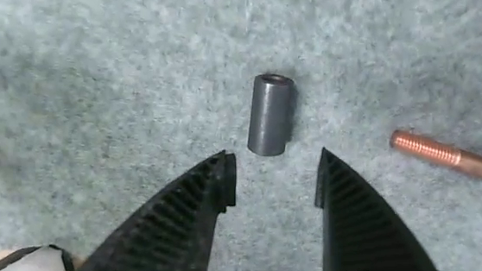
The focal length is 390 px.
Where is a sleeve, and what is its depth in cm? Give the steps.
Pixel: (272, 115)
Edges: (268, 155), (277, 75)
Size in the image = √((277 − 268)² + (155 − 75)²) = 81 px
Actual size ≈ 3.7 cm
Distance from the camera = focal length × actual size / size in the image = 390 × 3.7 / 81 = 17.8 cm
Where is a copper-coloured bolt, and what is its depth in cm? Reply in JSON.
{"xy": [469, 164], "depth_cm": 17.3}
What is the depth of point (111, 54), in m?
0.18
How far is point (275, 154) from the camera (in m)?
0.18
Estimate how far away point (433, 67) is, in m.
0.17
